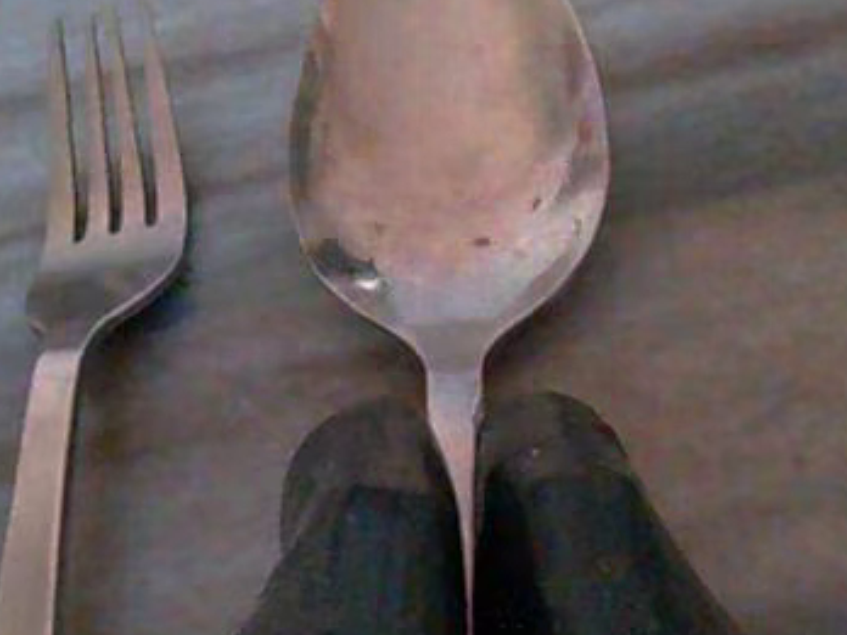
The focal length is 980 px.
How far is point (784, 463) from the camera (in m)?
0.096
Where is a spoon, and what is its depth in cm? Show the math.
Pixel: (451, 152)
Opposite edges: (290, 190), (566, 277)
Span in the image = sqrt((566 - 290)^2 + (277 - 190)^2) = 289 px
Real span: about 3.8 cm
Distance from the camera = focal length * real span / span in the image = 980 * 3.8 / 289 = 12.9 cm
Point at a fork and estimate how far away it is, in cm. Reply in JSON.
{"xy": [115, 246], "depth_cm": 13.6}
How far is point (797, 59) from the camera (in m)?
0.132
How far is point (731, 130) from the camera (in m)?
0.126
